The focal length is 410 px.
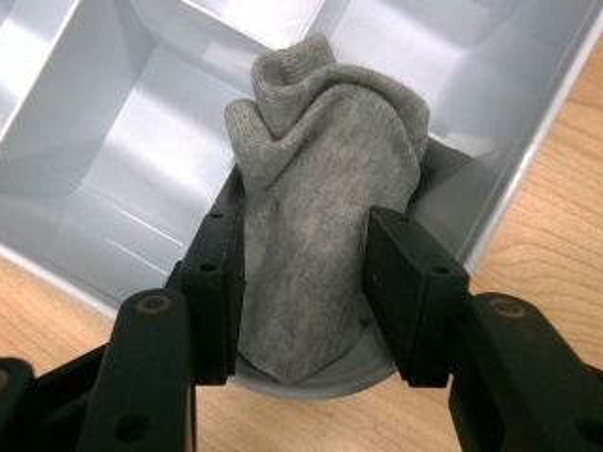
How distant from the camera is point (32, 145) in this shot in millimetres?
123

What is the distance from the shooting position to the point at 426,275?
69 millimetres

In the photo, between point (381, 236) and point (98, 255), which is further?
point (98, 255)

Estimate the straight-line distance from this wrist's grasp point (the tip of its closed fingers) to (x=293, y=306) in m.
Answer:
0.028

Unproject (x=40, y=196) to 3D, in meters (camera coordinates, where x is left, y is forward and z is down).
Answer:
(0.094, 0.140, -0.010)

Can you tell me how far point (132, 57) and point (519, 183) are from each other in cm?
13.9

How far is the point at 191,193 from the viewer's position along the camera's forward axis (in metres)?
0.166

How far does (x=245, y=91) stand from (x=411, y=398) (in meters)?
0.144

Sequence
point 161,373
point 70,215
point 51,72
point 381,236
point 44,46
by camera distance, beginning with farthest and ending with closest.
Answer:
point 44,46 > point 70,215 > point 51,72 > point 381,236 > point 161,373

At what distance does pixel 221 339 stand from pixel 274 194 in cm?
3.8

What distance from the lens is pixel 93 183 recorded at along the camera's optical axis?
0.535ft

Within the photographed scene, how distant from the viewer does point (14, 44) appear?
16.1 centimetres

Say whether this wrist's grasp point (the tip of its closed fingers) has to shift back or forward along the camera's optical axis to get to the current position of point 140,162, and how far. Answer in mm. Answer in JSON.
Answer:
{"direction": "forward", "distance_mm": 52}

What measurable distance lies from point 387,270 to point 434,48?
0.418 ft

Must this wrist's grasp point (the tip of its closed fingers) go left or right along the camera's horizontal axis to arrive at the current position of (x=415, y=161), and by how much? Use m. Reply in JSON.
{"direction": "right", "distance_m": 0.026}

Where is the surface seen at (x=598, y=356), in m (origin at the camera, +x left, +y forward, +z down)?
(-0.123, 0.179, 0.055)

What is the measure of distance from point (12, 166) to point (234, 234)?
0.280ft

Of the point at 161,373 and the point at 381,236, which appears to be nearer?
the point at 161,373

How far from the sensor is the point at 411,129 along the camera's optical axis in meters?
0.095

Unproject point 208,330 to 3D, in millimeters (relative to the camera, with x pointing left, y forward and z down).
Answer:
(16, 71, 18)

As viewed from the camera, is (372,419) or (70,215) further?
(372,419)

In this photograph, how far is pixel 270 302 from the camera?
0.087 m

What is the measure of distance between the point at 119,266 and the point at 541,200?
0.548ft

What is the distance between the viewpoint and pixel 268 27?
16.8 centimetres

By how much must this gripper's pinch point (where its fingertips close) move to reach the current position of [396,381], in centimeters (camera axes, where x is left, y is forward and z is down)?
(-3.9, 6.1, 5.8)

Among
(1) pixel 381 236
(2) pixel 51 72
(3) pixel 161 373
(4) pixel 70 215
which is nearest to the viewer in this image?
(3) pixel 161 373

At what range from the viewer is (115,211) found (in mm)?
162
